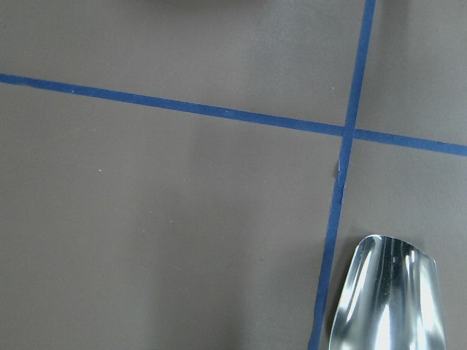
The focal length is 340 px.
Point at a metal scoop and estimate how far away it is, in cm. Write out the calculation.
Pixel: (390, 310)
Edges: (342, 292), (438, 292)
Size in pixels = 438 - 342 = 96 px
Physical size ≈ 8.6 cm
Distance from the camera = focal length · physical size / size in pixels = 340 · 8.6 / 96 = 30.5 cm
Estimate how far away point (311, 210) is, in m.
0.33
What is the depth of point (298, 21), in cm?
34.2
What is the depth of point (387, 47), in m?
0.34
